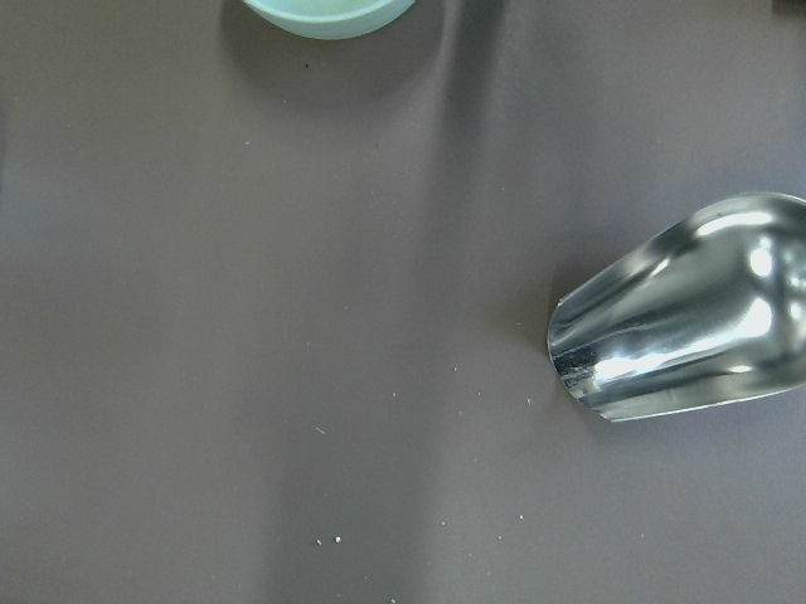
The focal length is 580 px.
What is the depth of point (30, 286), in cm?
35.2
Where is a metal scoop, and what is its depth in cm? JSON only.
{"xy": [688, 327], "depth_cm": 28.7}
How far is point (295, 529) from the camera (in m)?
0.328
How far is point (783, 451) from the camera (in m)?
0.309
